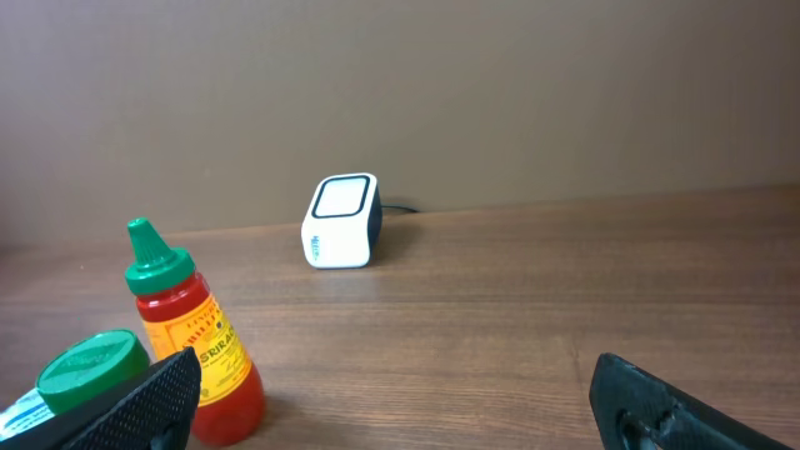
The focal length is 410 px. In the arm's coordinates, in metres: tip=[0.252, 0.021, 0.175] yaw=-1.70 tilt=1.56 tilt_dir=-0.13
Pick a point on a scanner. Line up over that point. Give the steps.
Scanner: at (340, 221)
Where the gripper would land: below the picture
Error right in the picture ≈ -0.092 m
Error up in the picture ≈ 0.390 m
Picture right, in the arm's axes = (cos(yaw), sin(yaw)) = (cos(-1.70), sin(-1.70)) = (-0.129, -0.992)
Picture up, in the arm's axes = (-sin(yaw), cos(yaw)) = (0.992, -0.129)
Move = error right × picture right + error up × picture up = -0.092 × (-0.129, -0.992) + 0.390 × (0.992, -0.129) = (0.399, 0.041) m
Target = tip + move = (0.252, 0.021) + (0.399, 0.041) = (0.651, 0.062) m
Distance to move = √(0.399² + 0.041²) = 0.401 m
Lined up before the move (within 0.02 m)? 0.401 ≥ 0.02, so no
